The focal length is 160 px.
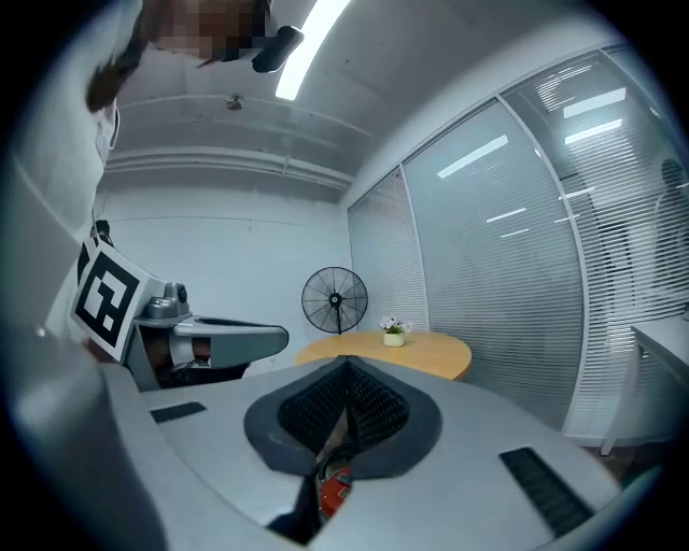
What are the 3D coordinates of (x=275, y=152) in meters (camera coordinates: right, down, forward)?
(-1.075, -1.843, 1.947)

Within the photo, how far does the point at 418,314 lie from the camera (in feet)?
4.372

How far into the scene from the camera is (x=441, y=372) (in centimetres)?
52.0

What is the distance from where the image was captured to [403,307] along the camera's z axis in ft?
4.867

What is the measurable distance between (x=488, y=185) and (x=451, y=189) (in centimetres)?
28.8

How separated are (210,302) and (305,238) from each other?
4.729 feet

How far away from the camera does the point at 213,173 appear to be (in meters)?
1.683

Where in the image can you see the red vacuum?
(333, 491)

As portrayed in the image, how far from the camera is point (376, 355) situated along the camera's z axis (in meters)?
0.803

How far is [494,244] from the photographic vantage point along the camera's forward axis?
81.7 centimetres

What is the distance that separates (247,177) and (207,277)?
151.1 cm

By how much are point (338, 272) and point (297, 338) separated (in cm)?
98.3

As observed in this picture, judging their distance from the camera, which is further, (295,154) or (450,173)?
(295,154)

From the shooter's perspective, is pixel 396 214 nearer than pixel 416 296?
No

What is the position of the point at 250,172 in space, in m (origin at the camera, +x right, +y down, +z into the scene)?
(-1.437, -1.535, 1.953)

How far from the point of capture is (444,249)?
44.86 inches

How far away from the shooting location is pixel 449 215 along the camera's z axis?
1.085 m

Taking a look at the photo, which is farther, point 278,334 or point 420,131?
point 420,131
